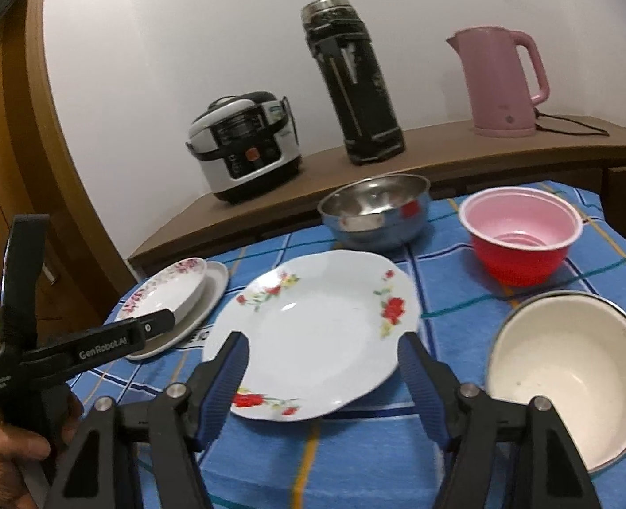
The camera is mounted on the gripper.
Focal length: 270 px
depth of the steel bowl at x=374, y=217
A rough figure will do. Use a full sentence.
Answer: From where the picture was taken, the steel bowl at x=374, y=217 is about 244 mm away.
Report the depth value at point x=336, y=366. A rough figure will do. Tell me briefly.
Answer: Along the camera's viewing axis, point x=336, y=366 is 183 mm out.
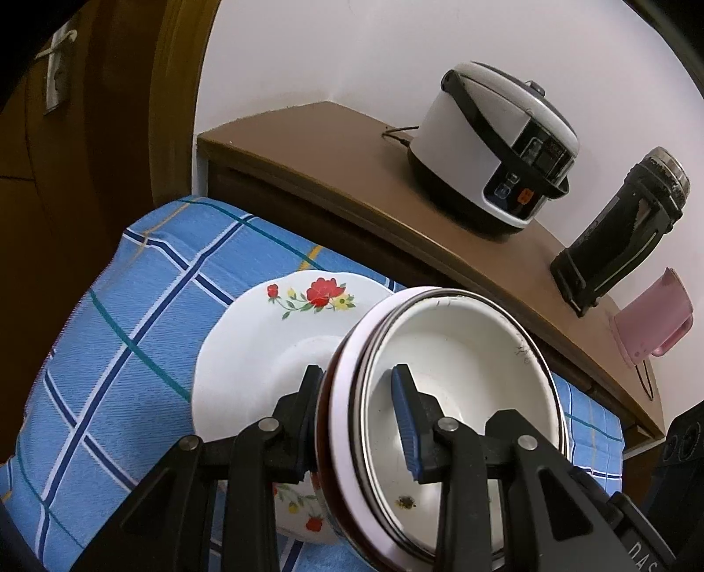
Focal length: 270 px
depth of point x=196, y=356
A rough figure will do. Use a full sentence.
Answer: From where the picture was taken, point x=196, y=356 is about 160 mm away.
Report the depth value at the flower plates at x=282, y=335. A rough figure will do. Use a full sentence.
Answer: Along the camera's viewing axis, the flower plates at x=282, y=335 are 174 mm out.
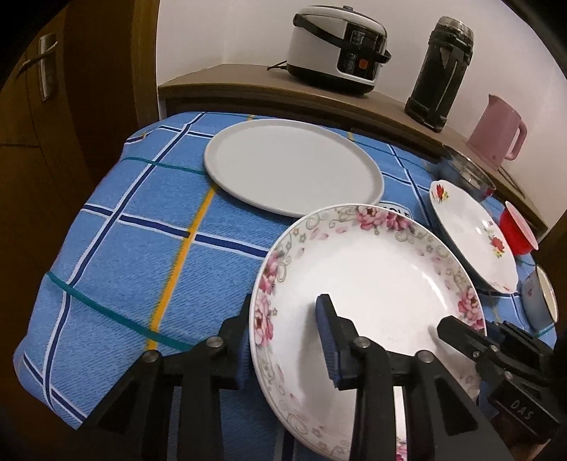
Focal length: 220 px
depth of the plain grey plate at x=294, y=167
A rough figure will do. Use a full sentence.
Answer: From where the picture was taken, the plain grey plate at x=294, y=167 is about 222 mm away.
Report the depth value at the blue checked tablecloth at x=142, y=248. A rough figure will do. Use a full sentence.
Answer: Along the camera's viewing axis, the blue checked tablecloth at x=142, y=248 is 132 mm out.
